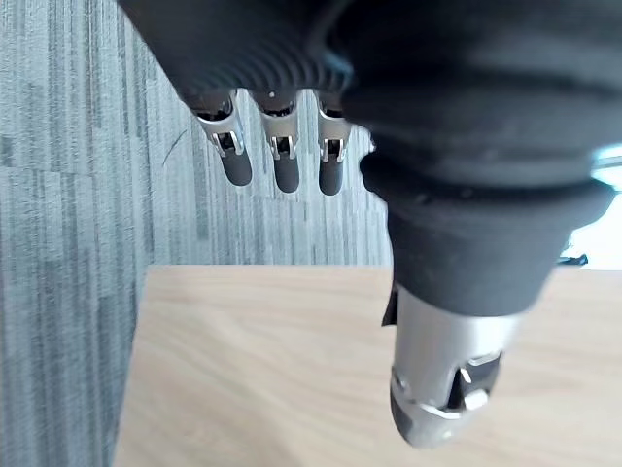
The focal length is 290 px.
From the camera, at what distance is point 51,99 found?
50.4cm

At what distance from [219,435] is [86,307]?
1.255ft

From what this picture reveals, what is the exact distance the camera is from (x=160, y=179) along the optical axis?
653 mm

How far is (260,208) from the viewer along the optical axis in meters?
0.89

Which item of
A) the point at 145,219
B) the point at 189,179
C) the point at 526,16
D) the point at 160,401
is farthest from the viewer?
the point at 189,179

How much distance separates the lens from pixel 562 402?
0.16 m

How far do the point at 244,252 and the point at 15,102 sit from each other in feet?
1.72

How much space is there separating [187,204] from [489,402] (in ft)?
2.26

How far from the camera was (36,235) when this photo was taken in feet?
1.59

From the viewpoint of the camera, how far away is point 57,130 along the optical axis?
0.51 m

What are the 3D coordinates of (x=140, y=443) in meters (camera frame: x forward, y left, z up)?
(0.438, 0.266, -0.300)

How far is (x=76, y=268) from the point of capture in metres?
0.53

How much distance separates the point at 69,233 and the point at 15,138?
16.5cm

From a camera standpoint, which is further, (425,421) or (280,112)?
(280,112)

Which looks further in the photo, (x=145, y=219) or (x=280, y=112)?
(x=145, y=219)

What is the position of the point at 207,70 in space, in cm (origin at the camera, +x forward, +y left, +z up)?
(7.1, 2.7, 4.1)

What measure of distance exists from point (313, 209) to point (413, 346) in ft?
3.40

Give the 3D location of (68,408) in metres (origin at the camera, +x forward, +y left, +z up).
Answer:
(0.511, 0.437, -0.291)

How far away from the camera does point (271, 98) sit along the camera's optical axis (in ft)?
0.46

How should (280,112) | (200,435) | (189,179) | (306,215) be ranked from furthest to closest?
(306,215)
(189,179)
(200,435)
(280,112)

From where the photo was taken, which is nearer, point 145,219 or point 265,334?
point 265,334

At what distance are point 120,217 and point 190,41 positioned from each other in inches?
25.21

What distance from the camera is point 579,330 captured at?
0.16m
